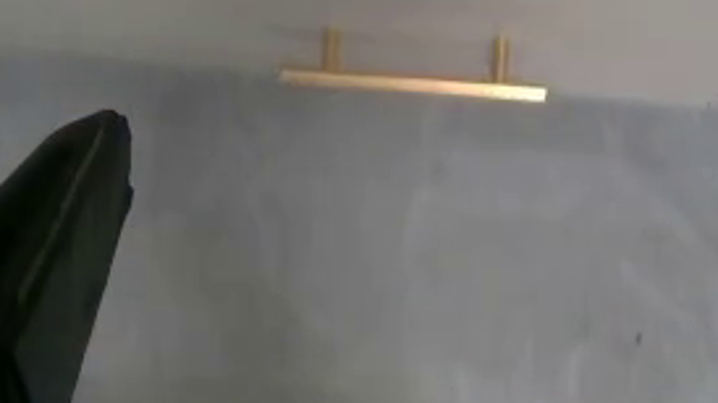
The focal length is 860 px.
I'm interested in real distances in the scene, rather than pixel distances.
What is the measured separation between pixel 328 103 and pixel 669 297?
0.309 meters

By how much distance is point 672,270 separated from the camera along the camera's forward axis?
66.0 cm

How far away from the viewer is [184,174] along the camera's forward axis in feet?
2.278

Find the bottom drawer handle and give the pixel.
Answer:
(415, 82)

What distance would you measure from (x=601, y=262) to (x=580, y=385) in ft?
0.313

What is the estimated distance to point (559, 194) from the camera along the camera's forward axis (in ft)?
2.205

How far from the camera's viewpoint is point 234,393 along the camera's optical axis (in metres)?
0.665

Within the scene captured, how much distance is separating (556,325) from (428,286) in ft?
0.338

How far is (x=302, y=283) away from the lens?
674 millimetres

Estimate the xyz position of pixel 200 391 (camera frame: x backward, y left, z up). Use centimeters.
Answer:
(-66.7, 12.0, -14.5)

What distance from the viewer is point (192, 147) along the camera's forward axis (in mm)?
696

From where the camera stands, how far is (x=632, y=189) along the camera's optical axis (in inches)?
26.36

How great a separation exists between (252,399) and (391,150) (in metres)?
0.220

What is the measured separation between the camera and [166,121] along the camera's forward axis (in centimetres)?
70.5

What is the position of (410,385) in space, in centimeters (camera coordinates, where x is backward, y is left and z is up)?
(-65.8, -4.0, -14.1)
